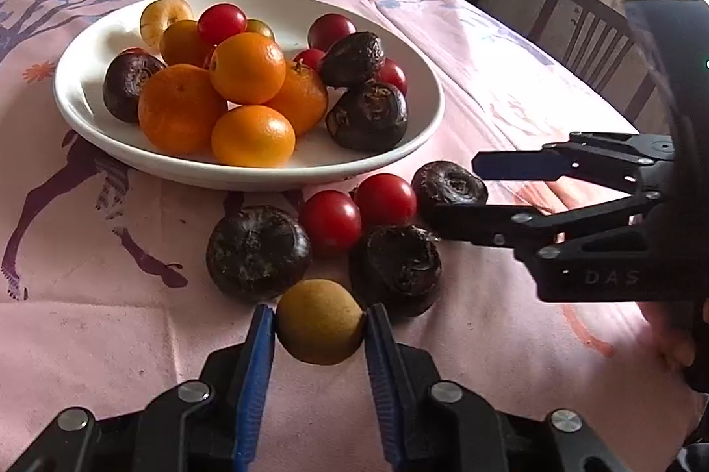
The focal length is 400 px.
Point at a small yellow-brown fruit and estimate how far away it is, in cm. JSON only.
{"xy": [319, 319], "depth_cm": 11.4}
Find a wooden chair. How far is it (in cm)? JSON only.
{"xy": [591, 39], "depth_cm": 74.0}
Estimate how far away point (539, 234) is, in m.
0.14
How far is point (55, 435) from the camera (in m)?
0.06
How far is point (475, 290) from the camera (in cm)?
18.2
